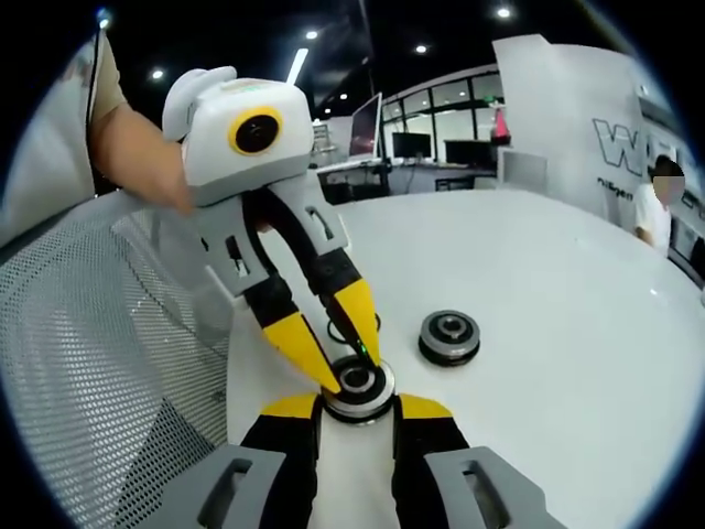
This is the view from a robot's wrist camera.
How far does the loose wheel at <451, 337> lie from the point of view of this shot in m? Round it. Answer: 0.14 m
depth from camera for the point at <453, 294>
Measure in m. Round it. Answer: 0.21 m
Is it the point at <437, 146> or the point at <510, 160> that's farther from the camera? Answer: The point at <437, 146>
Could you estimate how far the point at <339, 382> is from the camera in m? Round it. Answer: 0.12 m
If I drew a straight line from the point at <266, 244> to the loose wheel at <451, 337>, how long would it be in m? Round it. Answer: 0.35 m
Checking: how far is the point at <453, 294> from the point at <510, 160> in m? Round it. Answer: 1.69 m
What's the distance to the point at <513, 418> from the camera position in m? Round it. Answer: 0.10 m
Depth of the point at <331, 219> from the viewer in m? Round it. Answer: 0.14 m
